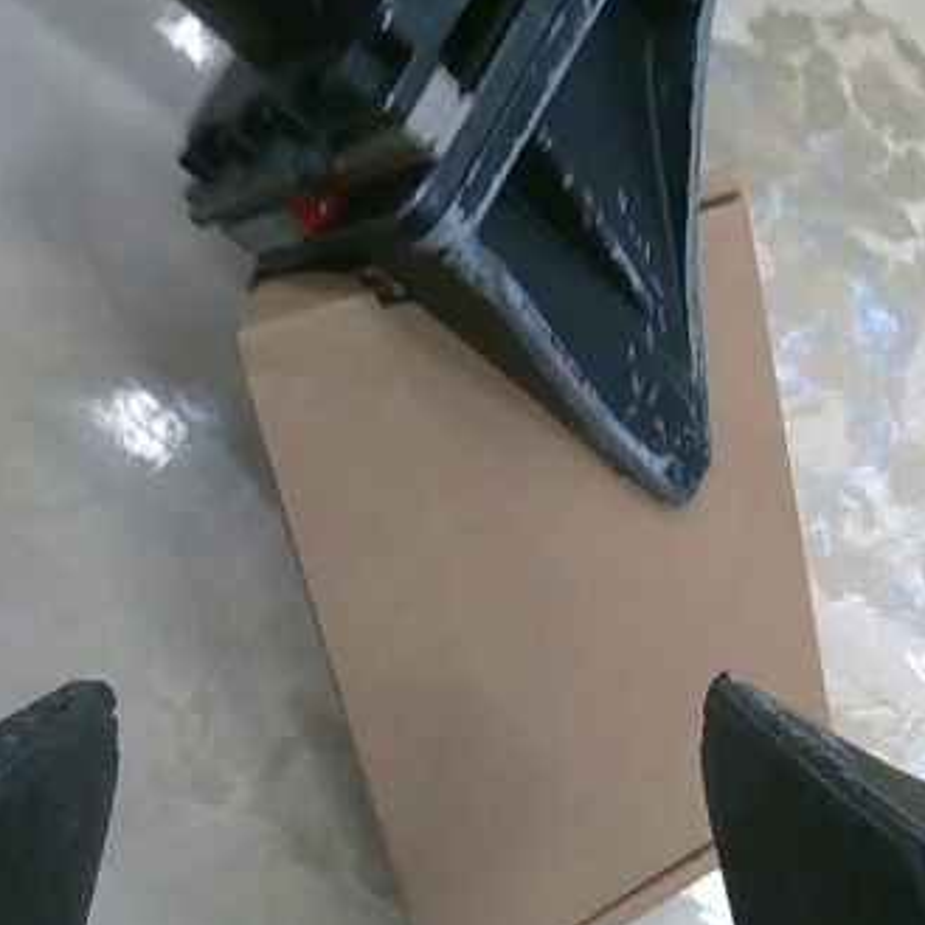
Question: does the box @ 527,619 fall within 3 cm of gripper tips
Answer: no

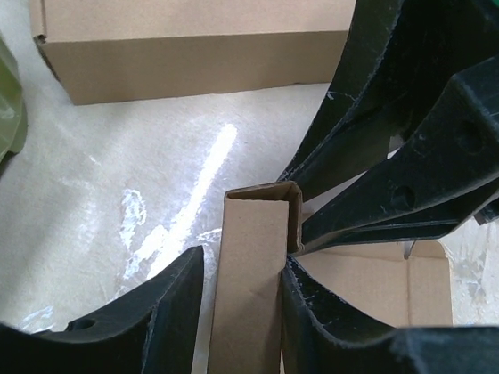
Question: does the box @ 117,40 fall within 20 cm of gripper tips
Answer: yes

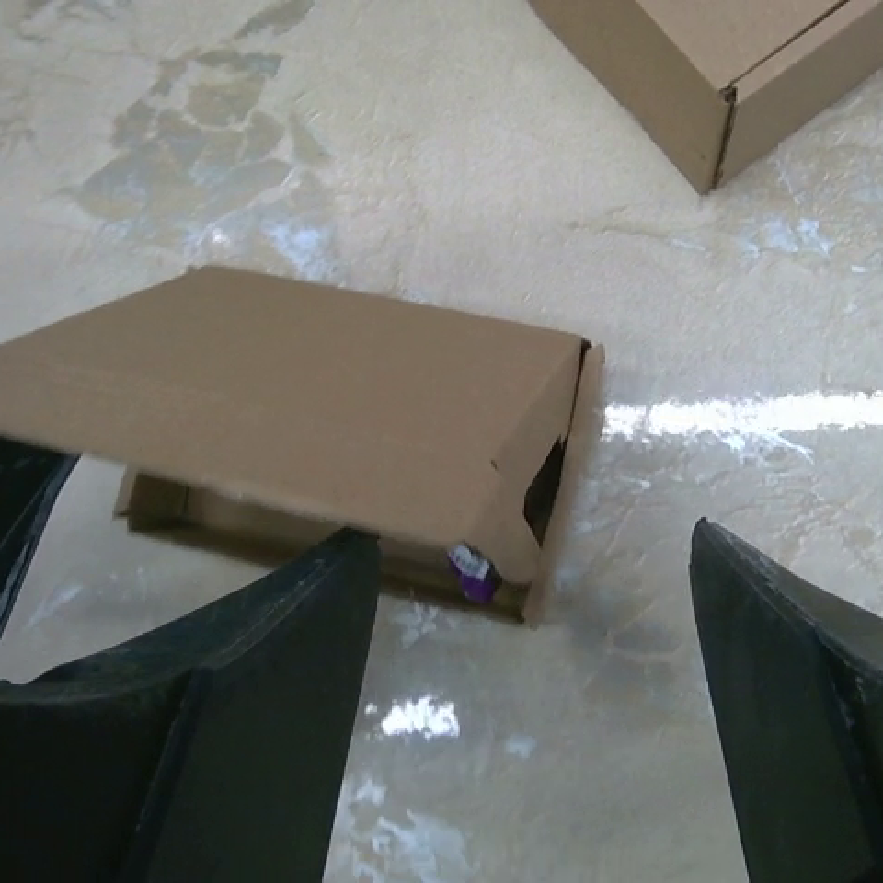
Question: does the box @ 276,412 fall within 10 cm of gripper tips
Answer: yes

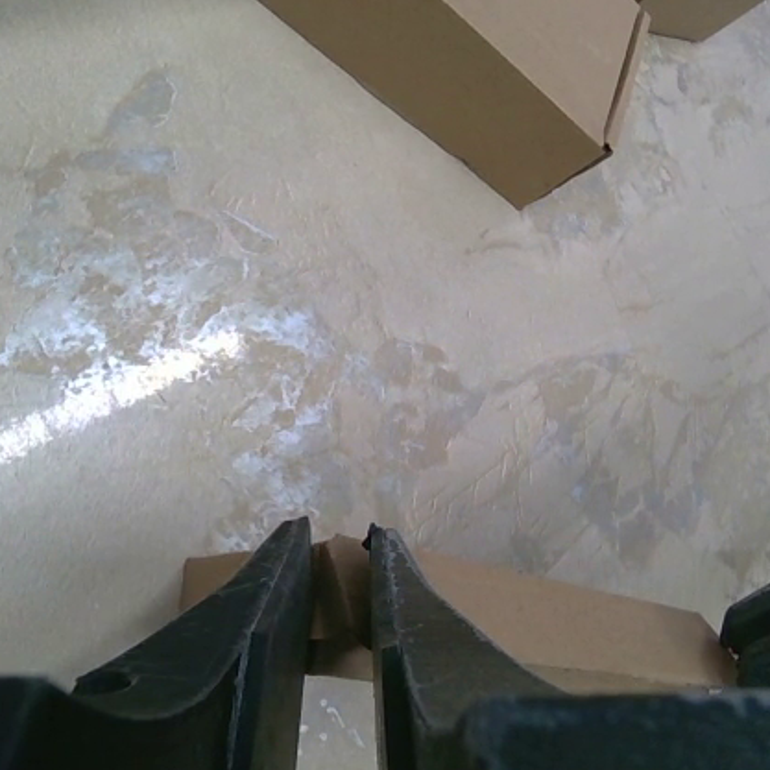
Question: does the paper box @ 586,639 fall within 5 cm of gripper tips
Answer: no

